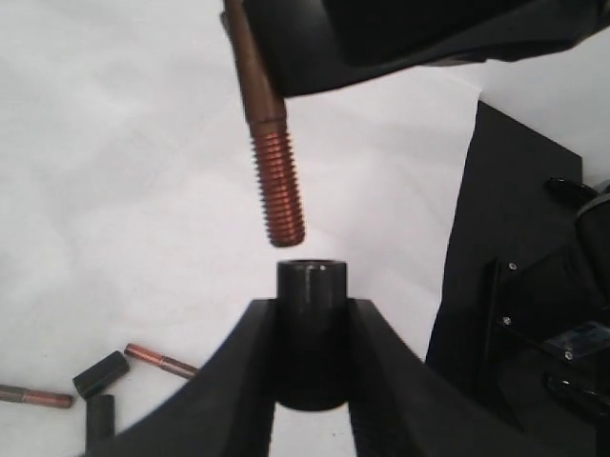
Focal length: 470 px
[request] Where in the image can you see a copper bolt?
[reply] [275, 162]
[request] Point to a black sleeve, then give the depth in mm.
[reply] [313, 296], 108 millimeters
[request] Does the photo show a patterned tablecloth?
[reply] no
